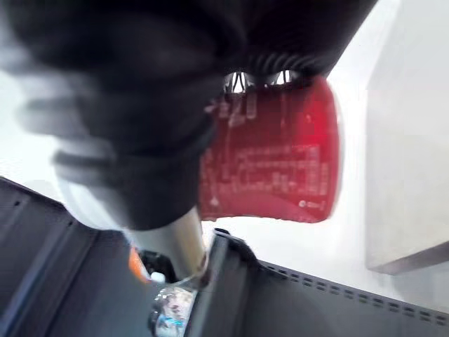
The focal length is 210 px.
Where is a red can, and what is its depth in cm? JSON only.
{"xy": [280, 162], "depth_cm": 8.2}
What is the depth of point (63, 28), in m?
0.038
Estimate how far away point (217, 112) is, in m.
0.087
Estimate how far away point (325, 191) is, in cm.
8.1
